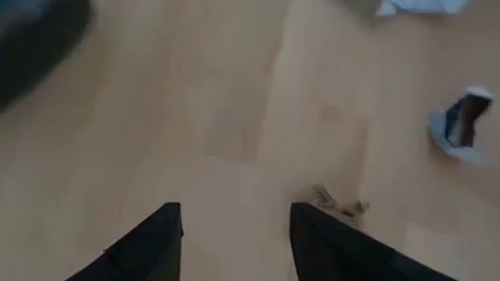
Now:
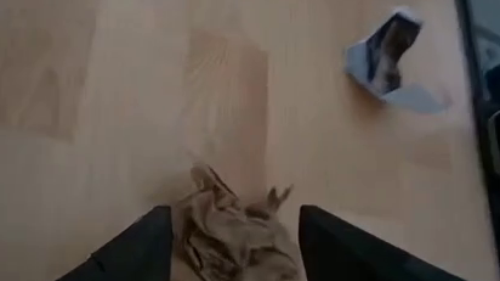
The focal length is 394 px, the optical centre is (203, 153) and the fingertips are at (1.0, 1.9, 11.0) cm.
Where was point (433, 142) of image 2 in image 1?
[498, 184]
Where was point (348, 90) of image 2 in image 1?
[428, 143]
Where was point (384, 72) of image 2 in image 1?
[458, 131]
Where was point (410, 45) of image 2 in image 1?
[482, 113]
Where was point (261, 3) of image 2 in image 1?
[370, 83]
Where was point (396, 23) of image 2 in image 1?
[469, 99]
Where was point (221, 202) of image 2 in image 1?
[326, 203]
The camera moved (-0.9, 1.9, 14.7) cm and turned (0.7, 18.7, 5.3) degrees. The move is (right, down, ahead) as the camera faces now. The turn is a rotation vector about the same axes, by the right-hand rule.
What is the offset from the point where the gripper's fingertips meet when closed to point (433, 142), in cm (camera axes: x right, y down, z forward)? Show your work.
Match in image 1: (498, 184)
Lens distortion: small
Without the rotation = (498, 184) rotated by (-0.7, -18.7, -5.3) degrees = (334, 166)
Shift in x = 334 - 433 = -99 px
Pixels from centre = 334 - 203 = 131 px
Depth = (focal length · move right - pixels from centre · move ahead) / shift = (394 · (-0.9) - 131 · 14.7) / (-99) = (-354.6 - 1925.7) / (-99) = -2280.3 / (-99) = 23.0 cm
Right of the camera ≈ 13.6 cm
Down from the camera ≈ -0.6 cm
Offset = (right, down, depth) - fingertips = (13.6, -0.6, 23.0) - (1.0, 1.9, 11.0) = (12.6, -2.5, 12.0) cm
Between the fingers? no
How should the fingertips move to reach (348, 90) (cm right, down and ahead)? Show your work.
Match in image 1: (428, 143)
Lens distortion: small
Without the rotation = (428, 143) rotated by (-0.7, -18.7, -5.3) degrees = (279, 136)
Shift in x = 279 - 348 = -69 px
Pixels from centre = 279 - 203 = 76 px
Depth = (focal length · move right - pixels from centre · move ahead) / shift = (394 · (-0.9) - 76 · 14.7) / (-69) = (-354.6 - 1117.2) / (-69) = -1471.8 / (-69) = 21.3 cm
Right of the camera = (x - centre x) · depth / focal length = (348 - 203) · 21.3 / 394 = 7.8 cm
Down from the camera = (y - centre y) · depth / focal length = (90 - 153) · 21.3 / 394 = -3.4 cm
Offset = (right, down, depth) - fingertips = (7.8, -3.4, 21.3) - (1.0, 1.9, 11.0) = (6.8, -5.3, 10.3) cm
Between the fingers? no
